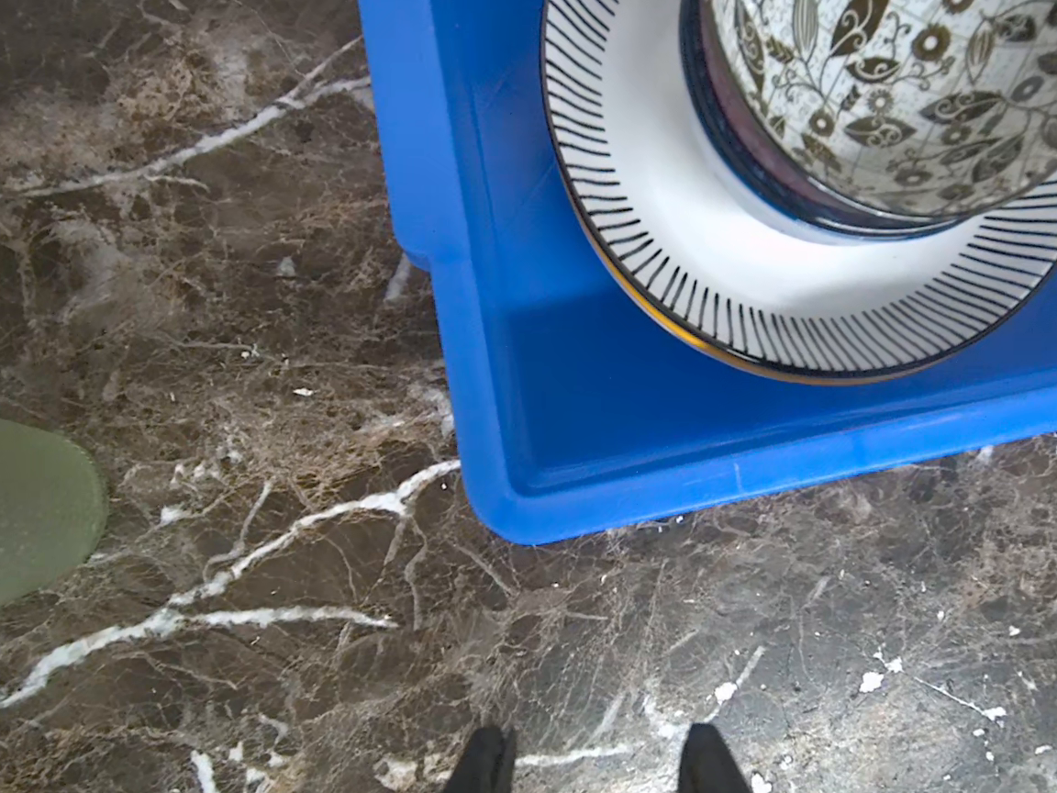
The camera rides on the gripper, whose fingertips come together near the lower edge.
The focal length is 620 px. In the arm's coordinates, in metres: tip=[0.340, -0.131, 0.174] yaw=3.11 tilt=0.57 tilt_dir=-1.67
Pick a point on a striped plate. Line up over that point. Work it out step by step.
Striped plate: pixel (673, 226)
Where the gripper would land: (569, 588)
Offset right in the image ≈ 0.039 m
Offset up in the image ≈ 0.130 m
Image right, in the arm's axes = (cos(yaw), sin(yaw)) = (cos(3.11), sin(3.11)) = (-1.000, 0.032)
Image up, in the arm's axes = (-sin(yaw), cos(yaw)) = (-0.032, -1.000)
Move = offset right · image right + offset up · image up = 0.039 · (-1.000, 0.032) + 0.130 · (-0.032, -1.000) = (-0.043, -0.129) m
New position = tip + move = (0.340, -0.131) + (-0.043, -0.129) = (0.297, -0.260) m
Distance to move = √((-0.043)² + (-0.129)²) = 0.136 m
Lined up to begin with (within 0.02 m)? 0.136 ≥ 0.02, so no
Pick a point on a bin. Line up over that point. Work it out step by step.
Bin: pixel (673, 474)
Where the gripper would land: (569, 588)
Offset right in the image ≈ 0.027 m
Offset up in the image ≈ 0.044 m
Image right, in the arm's axes = (cos(yaw), sin(yaw)) = (cos(3.11), sin(3.11)) = (-1.000, 0.032)
Image up, in the arm's axes = (-sin(yaw), cos(yaw)) = (-0.032, -1.000)
Move = offset right · image right + offset up · image up = 0.027 · (-1.000, 0.032) + 0.044 · (-0.032, -1.000) = (-0.028, -0.043) m
New position = tip + move = (0.340, -0.131) + (-0.028, -0.043) = (0.312, -0.174) m
Distance to move = √((-0.028)² + (-0.043)²) = 0.051 m
Lined up to begin with (within 0.02 m)? 0.051 ≥ 0.02, so no
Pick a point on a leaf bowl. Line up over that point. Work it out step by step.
Leaf bowl: pixel (941, 24)
Where the gripper would land: (569, 588)
Offset right in the image ≈ 0.118 m
Offset up in the image ≈ 0.177 m
Image right, in the arm's axes = (cos(yaw), sin(yaw)) = (cos(3.11), sin(3.11)) = (-1.000, 0.032)
Image up, in the arm's axes = (-sin(yaw), cos(yaw)) = (-0.032, -1.000)
Move = offset right · image right + offset up · image up = 0.118 · (-1.000, 0.032) + 0.177 · (-0.032, -1.000) = (-0.124, -0.173) m
New position = tip + move = (0.340, -0.131) + (-0.124, -0.173) = (0.216, -0.304) m
Distance to move = √((-0.124)² + (-0.173)²) = 0.213 m
Lined up to begin with (within 0.02 m)? 0.213 ≥ 0.02, so no
